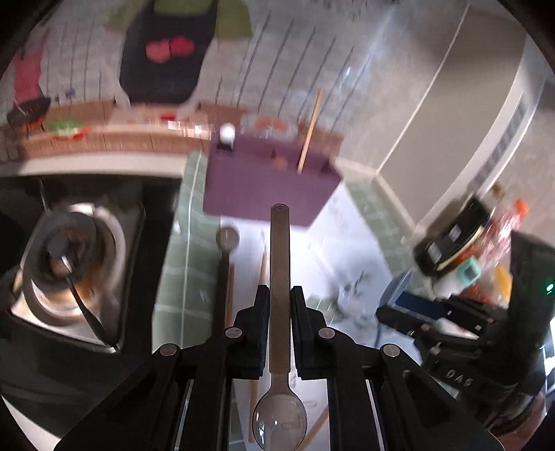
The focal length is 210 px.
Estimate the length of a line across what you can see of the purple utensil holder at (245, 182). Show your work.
True size ~ 12.6 cm
Edges: (268, 221), (278, 140)
Size in the image = sqrt((278 - 268)**2 + (221 - 140)**2) = 82 px
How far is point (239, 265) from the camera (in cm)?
26.8
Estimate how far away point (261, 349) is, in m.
0.077
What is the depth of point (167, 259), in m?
0.222
